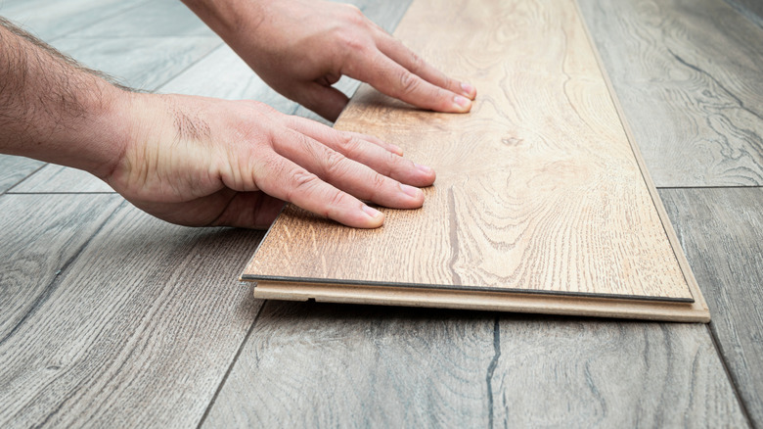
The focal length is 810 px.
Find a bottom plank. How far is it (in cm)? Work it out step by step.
Position in the image: (489, 301)
Edges: (254, 289), (708, 312)
Size in pixels = sqrt((708 - 254)^2 + (312 - 289)^2) = 455 px
Real size: about 19.5 cm
Depth = focal length * real size / size in pixels = 810 * 19.5 / 455 = 34.7 cm
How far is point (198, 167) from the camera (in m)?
0.40
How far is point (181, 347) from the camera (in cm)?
35.1
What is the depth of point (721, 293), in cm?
36.5
